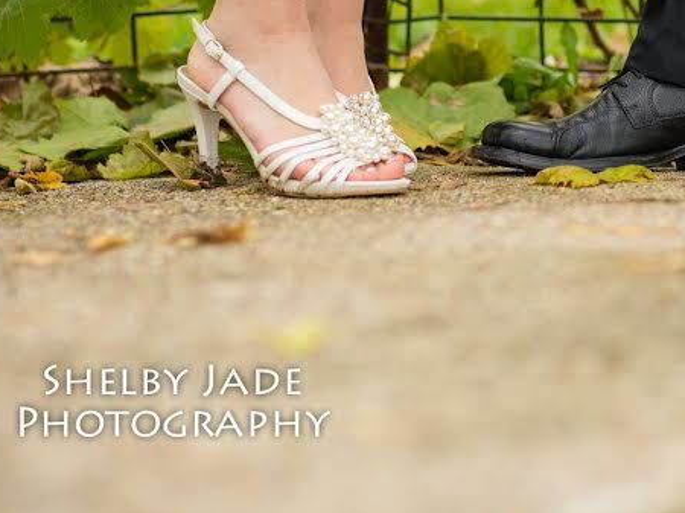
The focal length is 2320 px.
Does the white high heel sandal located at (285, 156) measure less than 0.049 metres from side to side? no
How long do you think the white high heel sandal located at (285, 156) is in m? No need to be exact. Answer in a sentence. The actual length of the white high heel sandal located at (285, 156) is close to 0.2 metres.
